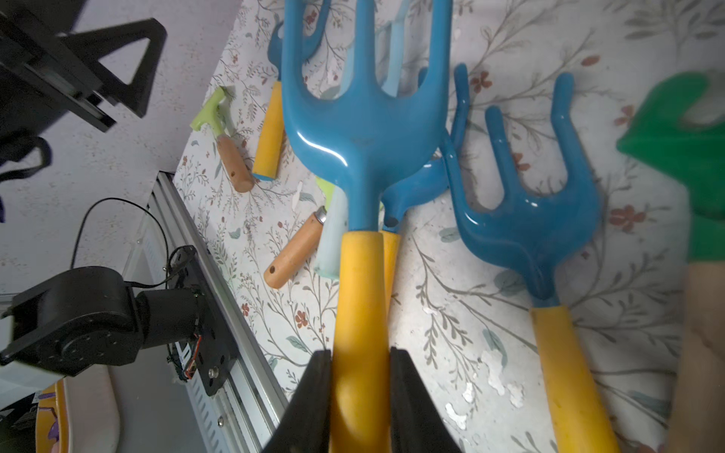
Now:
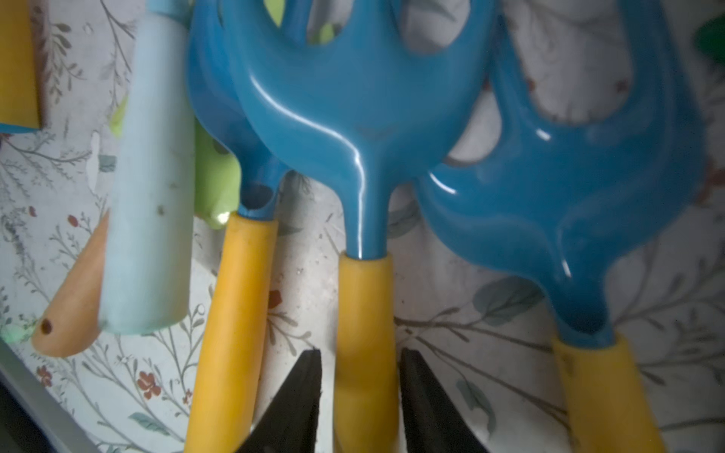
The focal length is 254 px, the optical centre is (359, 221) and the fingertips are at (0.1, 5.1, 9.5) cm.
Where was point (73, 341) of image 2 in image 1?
[279, 280]
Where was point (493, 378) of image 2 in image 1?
[506, 329]
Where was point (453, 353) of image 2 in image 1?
[481, 311]
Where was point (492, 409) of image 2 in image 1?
[505, 350]
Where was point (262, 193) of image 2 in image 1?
[392, 221]
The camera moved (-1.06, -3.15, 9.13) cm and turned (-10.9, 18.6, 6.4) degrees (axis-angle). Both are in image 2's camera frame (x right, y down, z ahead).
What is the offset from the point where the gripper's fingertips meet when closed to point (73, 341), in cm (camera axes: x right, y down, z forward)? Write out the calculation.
In image 1: (279, 280)
Lens distortion: small
Without the rotation = (279, 280) rotated by (10.9, -18.6, -6.4) degrees = (184, 251)
Parallax in x = 184 - 73 = 111 px
Pixels from centre = 184 - 359 = -175 px
Depth = (focal length * move right - pixels from centre * move ahead) / parallax = (254 * (-1.06) - (-175) * 9.13) / 111 = (-269.24 - (-1597.75)) / 111 = 1328.51 / 111 = 12.0 cm
Right of the camera ~ -13.6 cm
Down from the camera ~ 5.3 cm
Offset = (right, down, depth) - fingertips = (-13.6, 5.3, 12.0) - (0.1, 5.1, 9.5) = (-13.7, 0.2, 2.5) cm
Between the fingers? no
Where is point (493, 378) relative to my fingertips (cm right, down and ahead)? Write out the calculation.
In image 1: (506, 329)
Lens distortion: small
Without the rotation = (506, 329) rotated by (10.9, -18.6, -6.4) degrees = (413, 257)
Parallax in y = 257 - 378 = -121 px
Pixels from centre = 257 - 221 = 36 px
Depth = (focal length * move down - pixels from centre * move ahead) / parallax = (254 * (-3.15) - 36 * 9.13) / (-121) = (-800.1 - 328.68) / (-121) = -1128.78 / (-121) = 9.3 cm
Right of the camera ~ 5.0 cm
Down from the camera ~ 5.4 cm
Offset = (right, down, depth) - fingertips = (5.0, 5.4, 9.3) - (0.1, 5.1, 9.5) = (4.9, 0.3, -0.2) cm
Between the fingers? maybe
